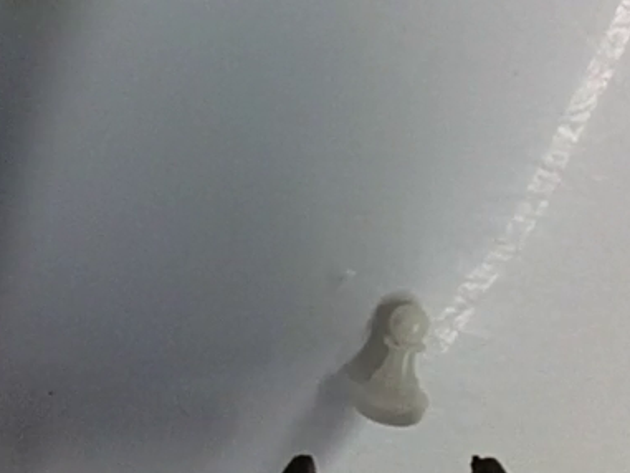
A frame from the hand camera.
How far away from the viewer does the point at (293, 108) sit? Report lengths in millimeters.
I'd say 100 mm.

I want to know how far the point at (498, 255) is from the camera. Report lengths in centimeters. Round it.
It's roughly 11 cm from the lens.

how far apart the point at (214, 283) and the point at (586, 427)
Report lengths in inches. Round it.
They're about 4 in apart.

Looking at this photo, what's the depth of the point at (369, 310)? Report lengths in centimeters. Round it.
Somewhere near 12 cm.

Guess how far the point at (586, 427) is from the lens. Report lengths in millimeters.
The depth is 128 mm.

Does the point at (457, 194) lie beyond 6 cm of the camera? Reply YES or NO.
YES.

